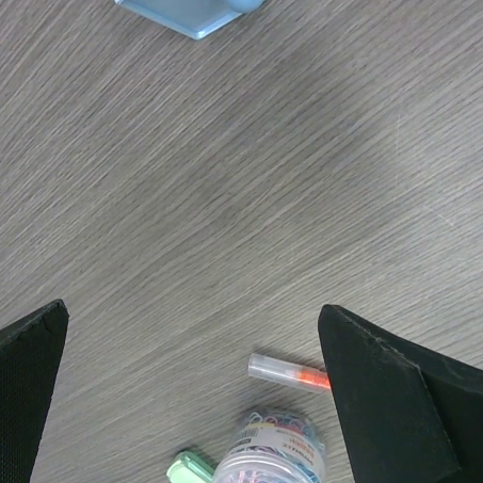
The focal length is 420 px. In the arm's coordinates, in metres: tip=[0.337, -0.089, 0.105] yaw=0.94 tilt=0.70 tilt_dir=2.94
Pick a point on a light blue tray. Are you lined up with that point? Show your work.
Light blue tray: pixel (195, 18)
Spot straight below the gripper: (253, 253)
Offset right in the image: about -0.032 m
Offset up in the image: about 0.120 m
Image right, in the arm's axes = (cos(yaw), sin(yaw)) = (cos(0.94), sin(0.94)) = (0.590, 0.808)
Image up, in the arm's axes = (-sin(yaw), cos(yaw)) = (-0.808, 0.590)
Move = offset right * image right + offset up * image up = -0.032 * (0.590, 0.808) + 0.120 * (-0.808, 0.590) = (-0.116, 0.045) m
Target = tip + move = (0.337, -0.089) + (-0.116, 0.045) = (0.221, -0.044) m
Length of the move = sqrt((-0.116)^2 + 0.045^2) = 0.124 m
Lined up (within 0.02 m)? 0.124 >= 0.02, so no
